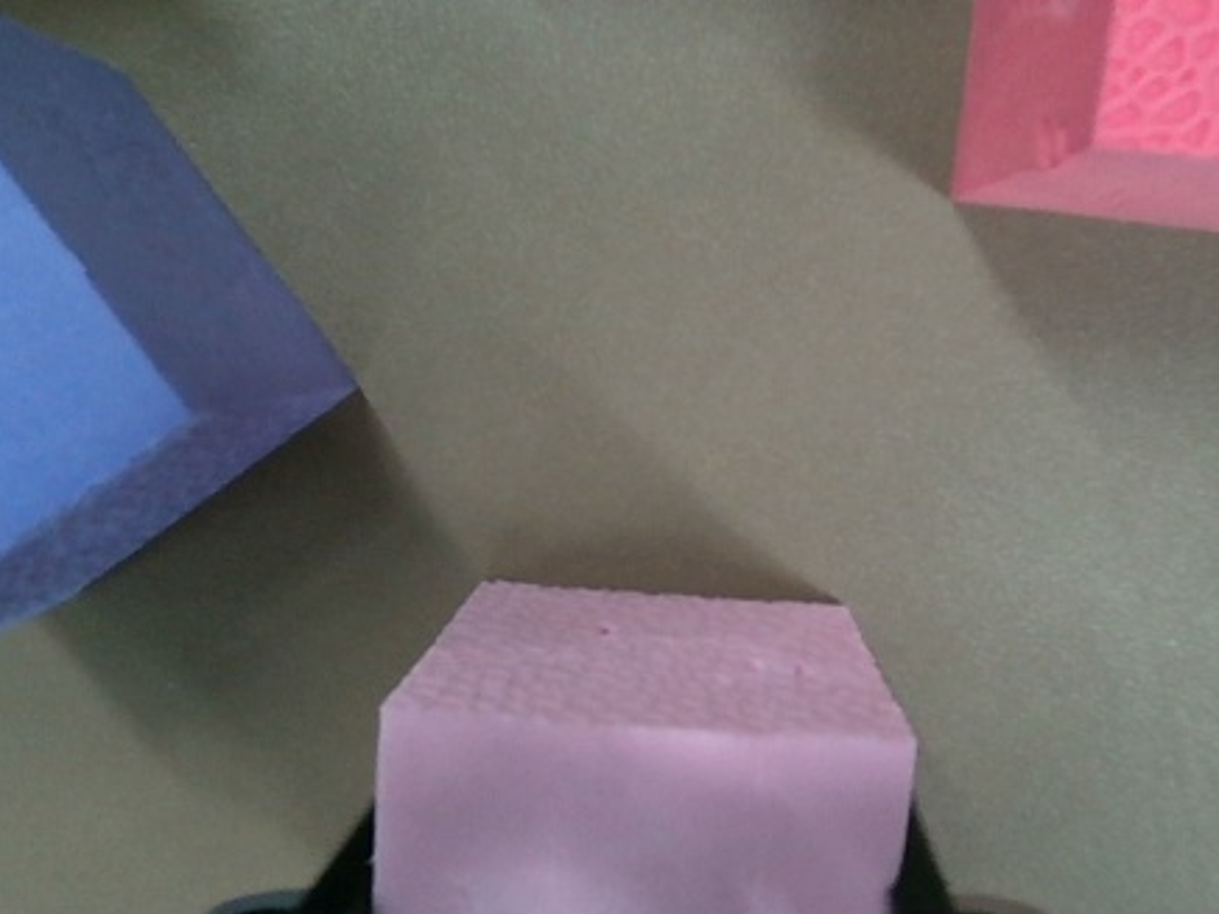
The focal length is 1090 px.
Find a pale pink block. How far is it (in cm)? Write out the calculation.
Pixel: (644, 792)
Edge pixels: (379, 848), (896, 868)
Apparent size = sqrt((896 - 379)^2 + (868 - 848)^2) = 517 px
Real size ≈ 5.9 cm
Depth = focal length * real size / apparent size = 1090 * 5.9 / 517 = 12.4 cm
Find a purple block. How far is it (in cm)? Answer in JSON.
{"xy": [62, 350], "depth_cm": 11.2}
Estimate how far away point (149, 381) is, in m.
0.113
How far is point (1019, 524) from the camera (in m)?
0.178
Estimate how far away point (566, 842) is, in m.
0.123
